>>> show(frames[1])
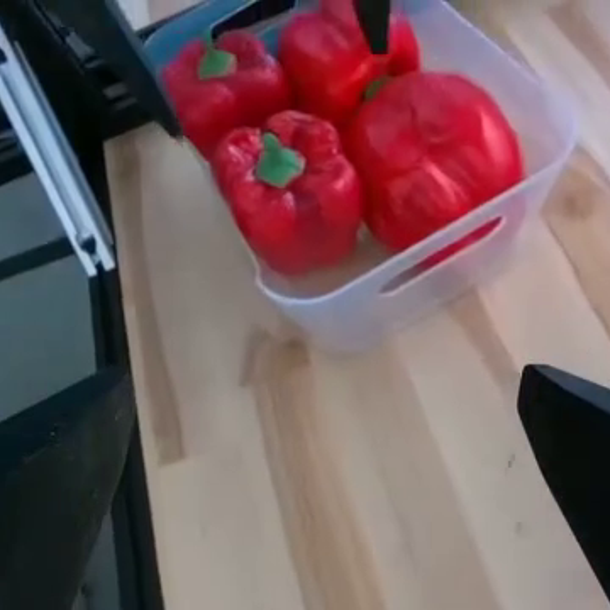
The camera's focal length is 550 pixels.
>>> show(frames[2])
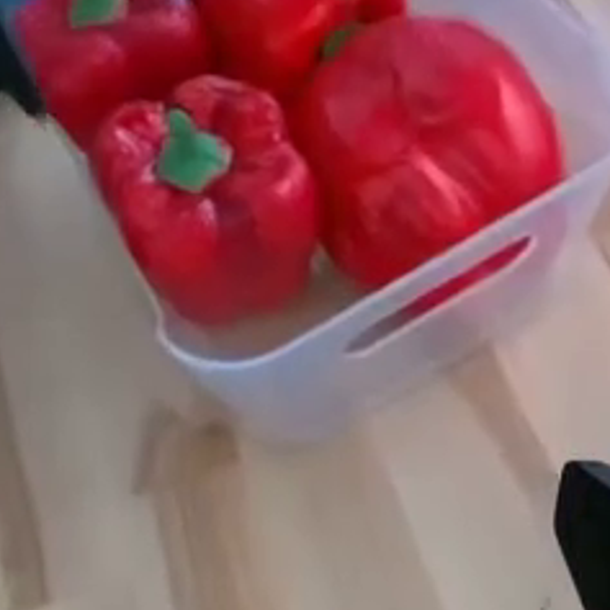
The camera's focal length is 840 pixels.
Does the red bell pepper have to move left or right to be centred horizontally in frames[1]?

Left.

